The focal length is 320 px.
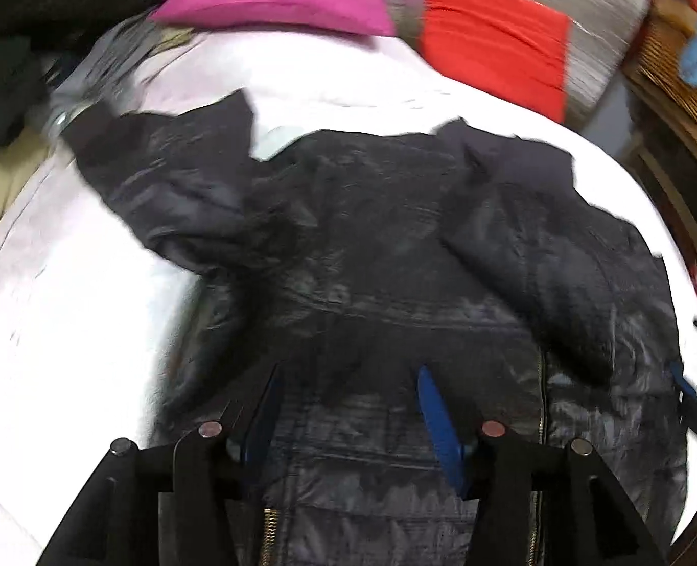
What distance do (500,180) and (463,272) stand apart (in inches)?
5.34

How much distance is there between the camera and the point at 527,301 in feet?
0.683

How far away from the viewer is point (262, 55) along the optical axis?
37.4cm

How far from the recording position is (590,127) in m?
0.737

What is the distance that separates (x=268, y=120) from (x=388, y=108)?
7.00 inches

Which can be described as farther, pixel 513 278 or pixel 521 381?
pixel 513 278

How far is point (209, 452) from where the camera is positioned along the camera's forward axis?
0.064m

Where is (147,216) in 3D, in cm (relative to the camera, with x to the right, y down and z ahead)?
(-12.7, -4.3, 16.7)

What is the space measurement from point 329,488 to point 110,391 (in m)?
0.160

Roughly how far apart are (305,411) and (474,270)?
0.523 feet

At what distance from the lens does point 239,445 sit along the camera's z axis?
69 millimetres

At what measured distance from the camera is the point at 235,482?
0.062 m

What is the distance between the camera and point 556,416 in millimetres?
170

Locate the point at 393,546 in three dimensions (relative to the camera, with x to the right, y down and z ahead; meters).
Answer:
(0.025, 0.143, 0.125)

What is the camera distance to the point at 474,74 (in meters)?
0.531

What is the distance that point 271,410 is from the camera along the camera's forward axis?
9.2 cm

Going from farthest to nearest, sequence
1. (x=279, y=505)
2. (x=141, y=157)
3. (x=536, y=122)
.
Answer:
(x=536, y=122) > (x=141, y=157) > (x=279, y=505)

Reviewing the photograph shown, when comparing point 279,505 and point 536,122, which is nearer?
point 279,505

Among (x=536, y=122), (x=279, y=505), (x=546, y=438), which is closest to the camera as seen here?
(x=279, y=505)

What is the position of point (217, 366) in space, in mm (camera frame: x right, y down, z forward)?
(-73, 46, 162)

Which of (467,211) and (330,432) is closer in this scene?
(330,432)

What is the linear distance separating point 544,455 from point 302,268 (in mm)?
176

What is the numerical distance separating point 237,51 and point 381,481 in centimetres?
55.3
